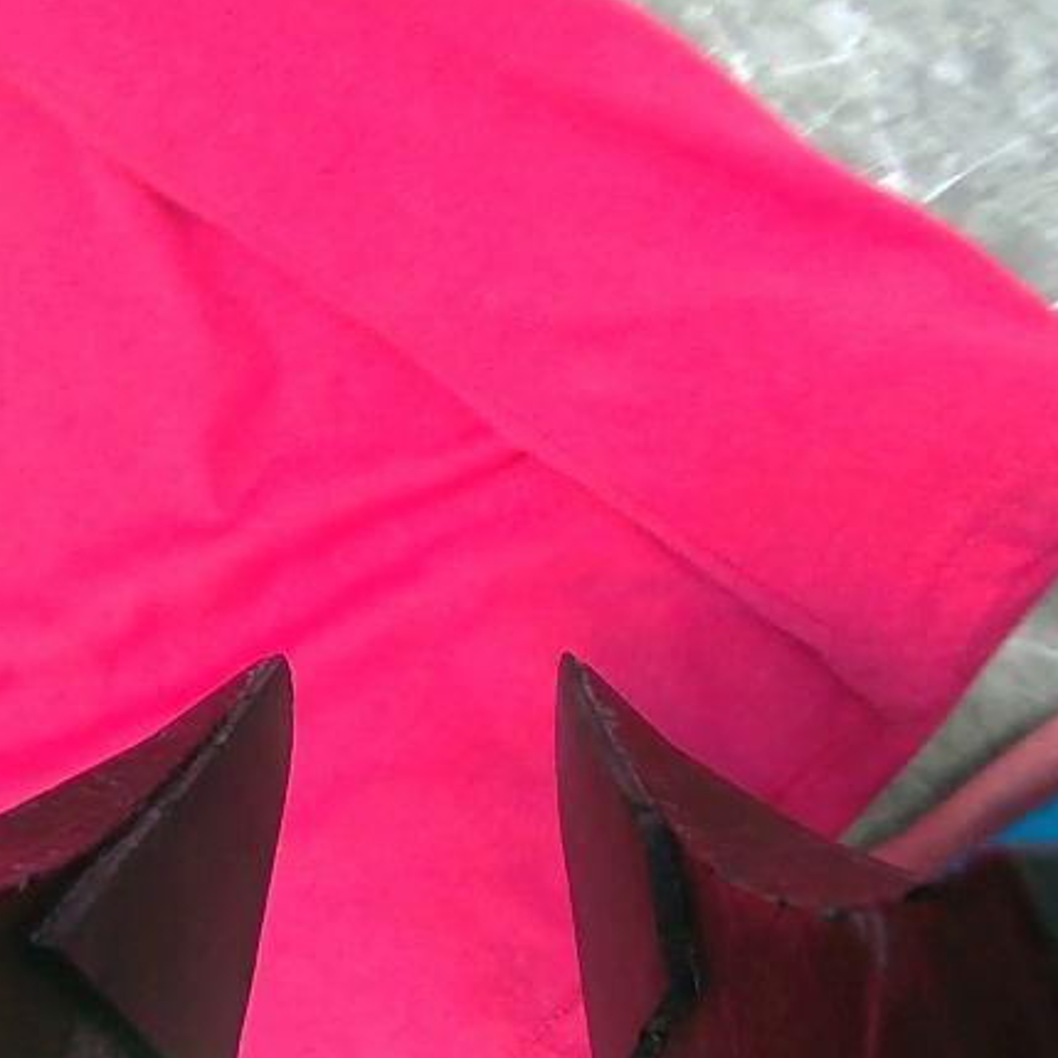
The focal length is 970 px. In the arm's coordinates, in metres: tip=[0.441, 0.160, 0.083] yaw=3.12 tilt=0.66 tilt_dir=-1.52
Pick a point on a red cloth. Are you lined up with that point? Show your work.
Red cloth: at (124, 334)
Where the gripper would land if lowered straight down: (447, 589)
Gap right in the image ≈ -0.066 m
Gap up in the image ≈ 0.054 m
Image right, in the arm's axes = (cos(yaw), sin(yaw)) = (cos(3.12), sin(3.12)) = (-1.000, 0.022)
Image up, in the arm's axes = (-sin(yaw), cos(yaw)) = (-0.022, -1.000)
Move = gap right × image right + gap up × image up = -0.066 × (-1.000, 0.022) + 0.054 × (-0.022, -1.000) = (0.065, -0.055) m
Target = tip + move = (0.441, 0.160) + (0.065, -0.055) = (0.506, 0.105) m
Distance to move = √(0.065² + (-0.055)²) = 0.085 m
Lined up (within 0.02 m)? 0.085 ≥ 0.02, so no
